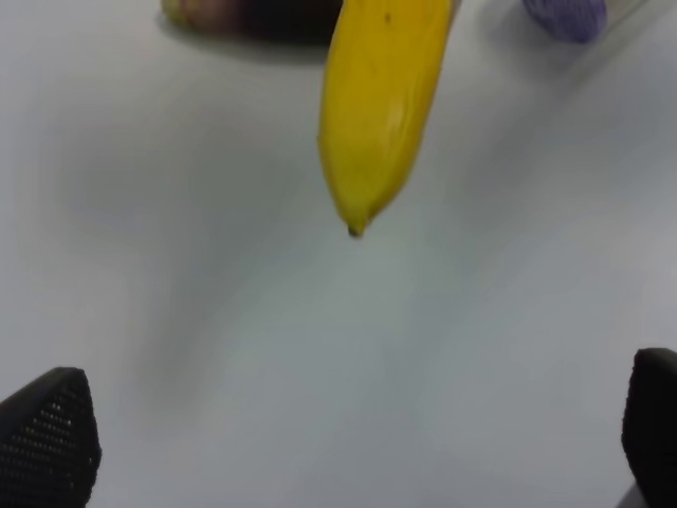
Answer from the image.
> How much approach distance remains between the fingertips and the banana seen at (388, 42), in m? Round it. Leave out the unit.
0.07
